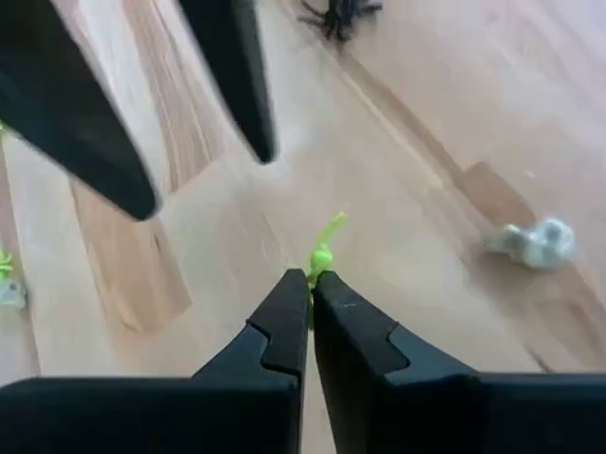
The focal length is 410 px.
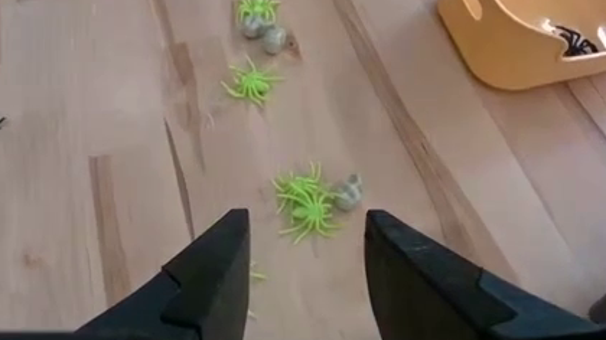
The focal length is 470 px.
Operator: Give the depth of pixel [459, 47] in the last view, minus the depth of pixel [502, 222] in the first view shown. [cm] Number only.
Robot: 16
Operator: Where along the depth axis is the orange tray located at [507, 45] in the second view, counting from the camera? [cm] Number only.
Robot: 24
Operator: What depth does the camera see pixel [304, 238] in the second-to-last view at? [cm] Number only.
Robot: 14
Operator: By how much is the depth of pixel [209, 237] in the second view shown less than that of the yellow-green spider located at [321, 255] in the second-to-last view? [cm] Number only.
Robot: 4
